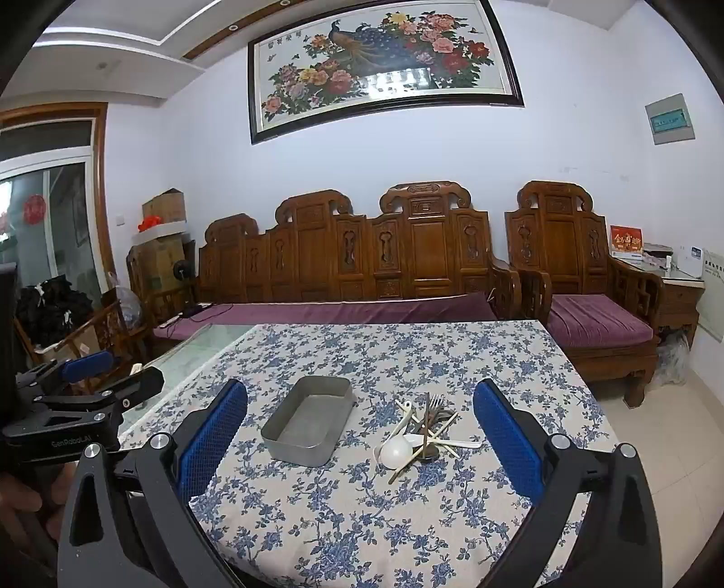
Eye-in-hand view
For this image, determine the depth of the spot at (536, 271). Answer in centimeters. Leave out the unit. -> 91.7
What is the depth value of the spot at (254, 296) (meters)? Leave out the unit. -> 1.861
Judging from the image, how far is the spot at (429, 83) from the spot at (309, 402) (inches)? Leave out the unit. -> 68.9
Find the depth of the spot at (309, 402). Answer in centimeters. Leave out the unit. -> 58.9
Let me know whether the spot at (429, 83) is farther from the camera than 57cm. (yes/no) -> yes
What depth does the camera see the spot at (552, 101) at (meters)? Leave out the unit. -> 1.048
